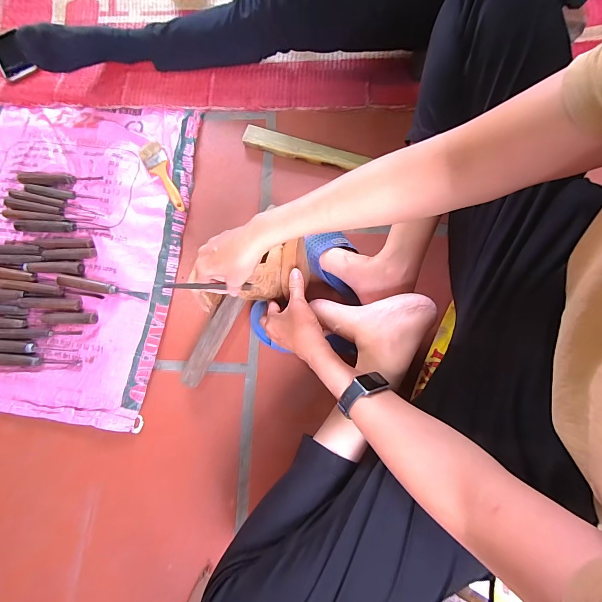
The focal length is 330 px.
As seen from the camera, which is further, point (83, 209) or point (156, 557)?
point (83, 209)

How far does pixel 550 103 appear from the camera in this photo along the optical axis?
21.8 centimetres

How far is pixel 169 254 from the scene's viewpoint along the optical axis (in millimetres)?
623

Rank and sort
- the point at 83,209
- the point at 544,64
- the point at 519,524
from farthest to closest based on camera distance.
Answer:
the point at 83,209
the point at 544,64
the point at 519,524

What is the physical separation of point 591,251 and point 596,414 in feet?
0.35

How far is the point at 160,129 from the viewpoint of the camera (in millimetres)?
684

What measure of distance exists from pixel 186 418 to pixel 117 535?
0.20 metres

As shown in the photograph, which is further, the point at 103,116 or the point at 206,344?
the point at 103,116

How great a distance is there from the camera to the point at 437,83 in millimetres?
409

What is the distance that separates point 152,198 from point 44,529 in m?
0.58

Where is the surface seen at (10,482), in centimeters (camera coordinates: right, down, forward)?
(-47.7, 29.8, 54.7)

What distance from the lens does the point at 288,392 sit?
563 millimetres

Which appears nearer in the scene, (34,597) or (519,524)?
(519,524)

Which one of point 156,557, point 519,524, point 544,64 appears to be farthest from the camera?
point 156,557

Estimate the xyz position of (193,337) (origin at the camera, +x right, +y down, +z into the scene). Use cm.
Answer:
(-19.5, 6.6, 60.5)

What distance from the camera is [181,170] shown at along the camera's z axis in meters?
0.65

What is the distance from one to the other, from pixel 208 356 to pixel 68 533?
0.35m

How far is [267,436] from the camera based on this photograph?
0.54m

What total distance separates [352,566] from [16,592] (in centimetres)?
55.9

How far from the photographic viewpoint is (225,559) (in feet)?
1.22

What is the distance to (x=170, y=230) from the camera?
24.68 inches

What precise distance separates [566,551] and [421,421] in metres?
0.15

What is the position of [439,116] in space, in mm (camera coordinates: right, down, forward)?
(175, -232, 420)
